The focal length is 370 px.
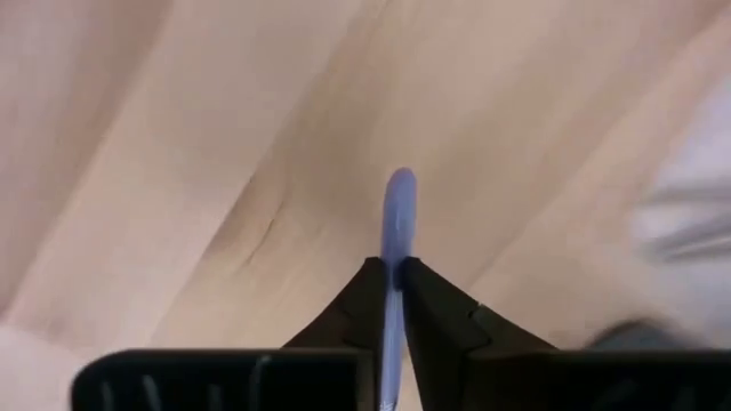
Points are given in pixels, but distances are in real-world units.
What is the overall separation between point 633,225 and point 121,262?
0.186m

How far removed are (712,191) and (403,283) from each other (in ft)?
0.431

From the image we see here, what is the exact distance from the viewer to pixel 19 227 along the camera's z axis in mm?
114

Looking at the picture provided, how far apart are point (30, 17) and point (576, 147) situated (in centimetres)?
16.5

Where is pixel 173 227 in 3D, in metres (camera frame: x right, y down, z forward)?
(-0.062, 0.007, 0.120)

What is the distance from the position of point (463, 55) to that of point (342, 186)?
0.055 meters

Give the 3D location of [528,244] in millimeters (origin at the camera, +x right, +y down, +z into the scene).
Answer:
(63, 14, 140)

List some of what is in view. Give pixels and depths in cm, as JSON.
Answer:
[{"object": "bluish-purple utensil", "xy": [398, 223], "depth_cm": 13.0}]

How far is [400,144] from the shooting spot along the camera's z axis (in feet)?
0.393

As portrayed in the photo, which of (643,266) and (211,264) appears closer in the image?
(211,264)

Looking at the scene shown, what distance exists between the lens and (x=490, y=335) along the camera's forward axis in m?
0.063

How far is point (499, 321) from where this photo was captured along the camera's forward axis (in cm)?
6.8

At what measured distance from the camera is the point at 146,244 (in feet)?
0.399

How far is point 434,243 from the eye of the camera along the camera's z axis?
13.5 cm

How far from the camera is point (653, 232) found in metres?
0.145

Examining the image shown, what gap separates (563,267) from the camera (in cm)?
14.6

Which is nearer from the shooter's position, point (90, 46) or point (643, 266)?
point (90, 46)

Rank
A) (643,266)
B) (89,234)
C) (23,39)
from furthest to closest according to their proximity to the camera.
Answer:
1. (643,266)
2. (89,234)
3. (23,39)
